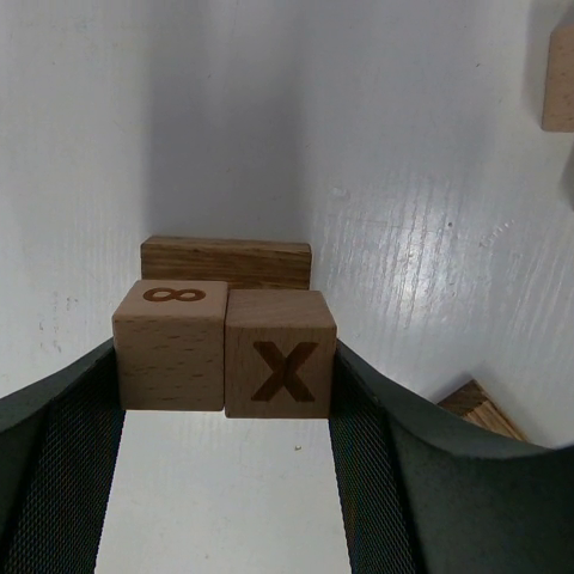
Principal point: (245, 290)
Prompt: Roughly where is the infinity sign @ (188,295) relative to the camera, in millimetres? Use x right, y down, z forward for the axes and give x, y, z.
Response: (-17, 2, 136)

